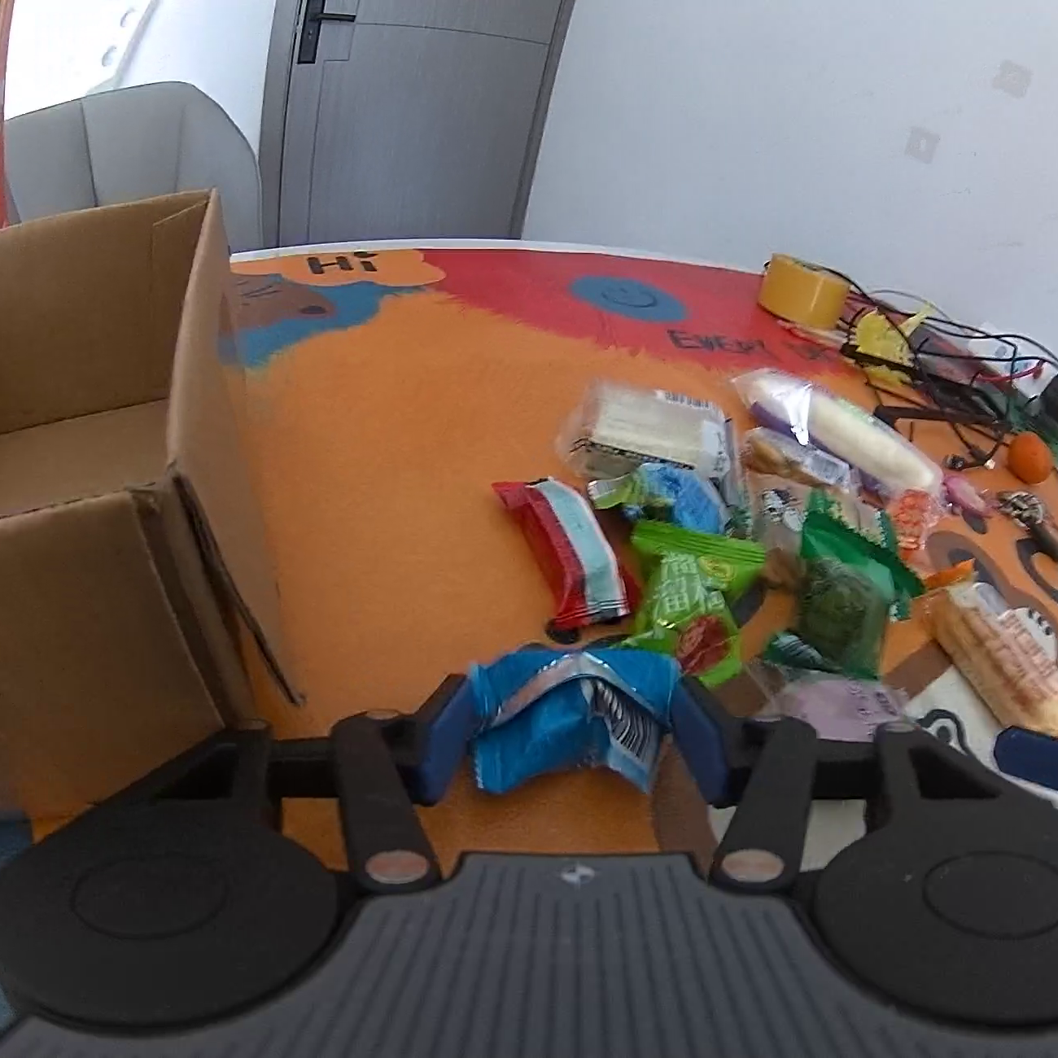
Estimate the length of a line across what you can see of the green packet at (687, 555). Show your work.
Physical size ≈ 4.4 cm
Endpoints: (631, 539), (756, 576)
Size in the image = √((756 - 631)² + (576 - 539)²) = 130 px
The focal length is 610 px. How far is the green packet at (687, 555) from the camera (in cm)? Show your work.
Distance = focal length × physical size / size in the image = 610 × 4.4 / 130 = 20.6 cm
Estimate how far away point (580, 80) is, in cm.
135.3
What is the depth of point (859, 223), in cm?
79.0
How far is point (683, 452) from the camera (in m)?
0.239
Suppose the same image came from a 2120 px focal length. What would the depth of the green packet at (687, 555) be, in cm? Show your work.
Distance = focal length × physical size / size in the image = 2120 × 4.4 / 130 = 71.8 cm
